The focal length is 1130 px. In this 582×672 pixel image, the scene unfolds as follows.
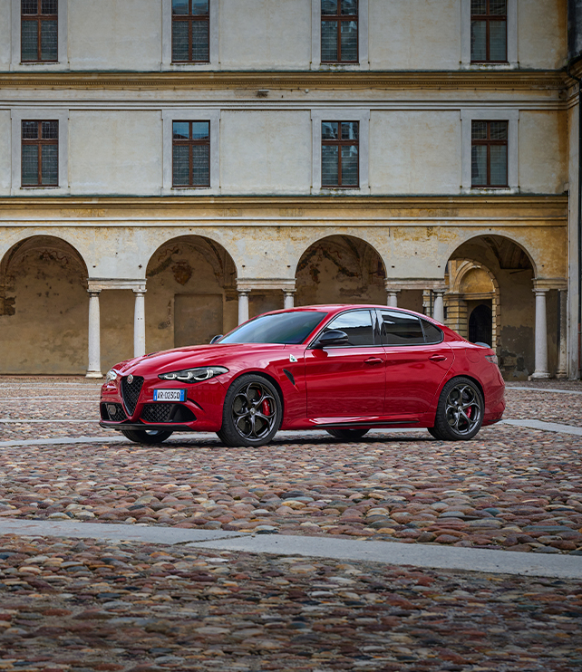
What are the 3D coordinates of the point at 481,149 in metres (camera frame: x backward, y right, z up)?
(-35.55, 6.00, 5.86)

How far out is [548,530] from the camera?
6226mm

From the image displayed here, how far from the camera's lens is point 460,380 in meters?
12.7

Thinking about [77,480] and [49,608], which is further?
[77,480]

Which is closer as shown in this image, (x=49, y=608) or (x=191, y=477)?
(x=49, y=608)

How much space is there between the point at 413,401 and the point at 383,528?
6071 millimetres

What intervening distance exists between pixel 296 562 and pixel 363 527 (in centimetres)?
110

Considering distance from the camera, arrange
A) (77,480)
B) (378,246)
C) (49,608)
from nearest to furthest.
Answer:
(49,608) → (77,480) → (378,246)

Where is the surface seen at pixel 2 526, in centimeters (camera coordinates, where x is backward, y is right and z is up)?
(-641, -163, -108)

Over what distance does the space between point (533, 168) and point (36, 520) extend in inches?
1213

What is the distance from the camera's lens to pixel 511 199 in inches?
1384

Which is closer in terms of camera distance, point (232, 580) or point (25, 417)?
point (232, 580)

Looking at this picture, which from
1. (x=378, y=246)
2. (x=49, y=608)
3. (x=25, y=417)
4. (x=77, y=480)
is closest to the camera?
(x=49, y=608)

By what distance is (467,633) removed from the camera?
3969 millimetres

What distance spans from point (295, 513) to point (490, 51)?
3102cm

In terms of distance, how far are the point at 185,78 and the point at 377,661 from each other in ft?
109

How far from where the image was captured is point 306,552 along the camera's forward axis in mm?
5556

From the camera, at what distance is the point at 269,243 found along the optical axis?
35.2 meters

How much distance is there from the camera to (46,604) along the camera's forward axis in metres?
4.45

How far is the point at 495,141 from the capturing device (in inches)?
1398

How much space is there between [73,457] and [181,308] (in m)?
30.0

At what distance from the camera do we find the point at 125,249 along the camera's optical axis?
116ft

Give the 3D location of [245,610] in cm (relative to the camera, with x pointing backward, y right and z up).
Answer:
(-433, -17, -105)
